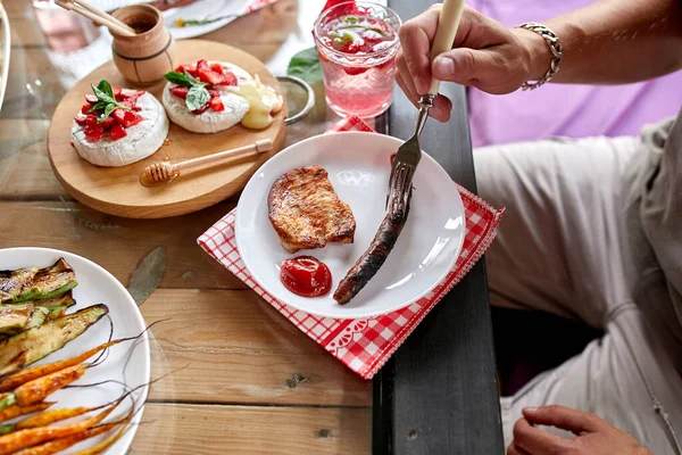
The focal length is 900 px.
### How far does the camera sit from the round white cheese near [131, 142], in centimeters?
109.4 centimeters

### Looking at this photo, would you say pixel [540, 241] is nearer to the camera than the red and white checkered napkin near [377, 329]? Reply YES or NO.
NO

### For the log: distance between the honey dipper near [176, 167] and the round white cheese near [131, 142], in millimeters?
64 millimeters

